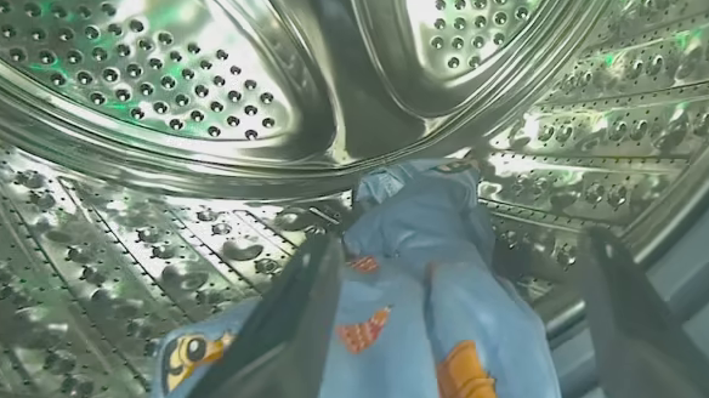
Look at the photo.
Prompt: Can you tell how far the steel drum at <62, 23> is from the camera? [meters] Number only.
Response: 0.414

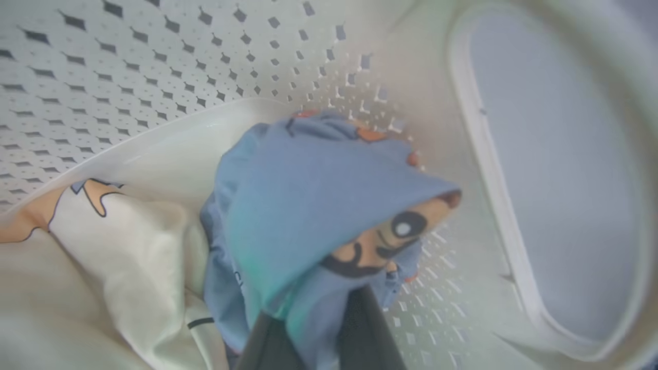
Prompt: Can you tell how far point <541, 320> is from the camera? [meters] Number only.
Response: 0.211

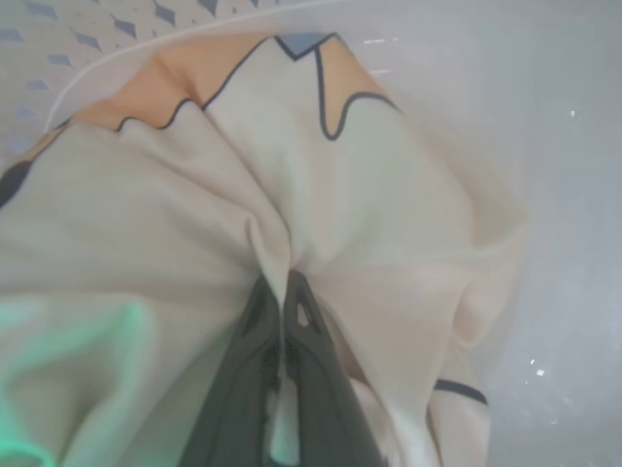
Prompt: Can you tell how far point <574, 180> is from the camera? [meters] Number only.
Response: 0.135

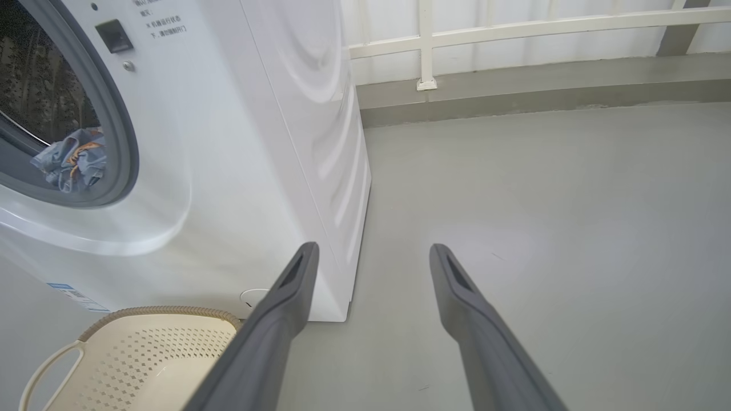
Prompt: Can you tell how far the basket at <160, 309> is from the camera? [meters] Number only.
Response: 0.408

